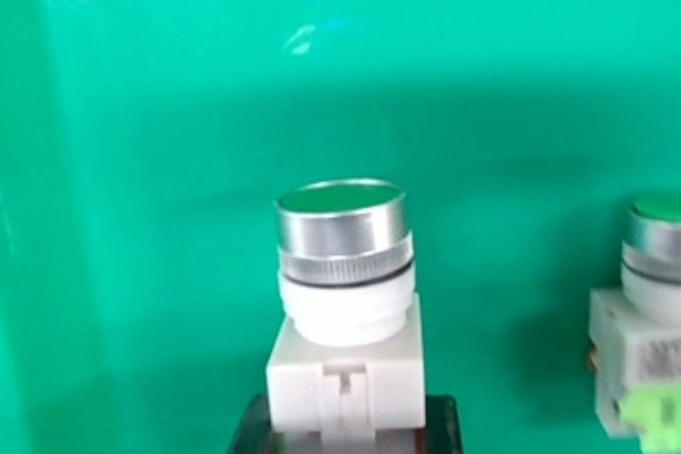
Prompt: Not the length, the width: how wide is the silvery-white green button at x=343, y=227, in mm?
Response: approx. 25 millimeters

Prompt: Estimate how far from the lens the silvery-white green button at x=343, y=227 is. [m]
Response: approx. 0.14 meters

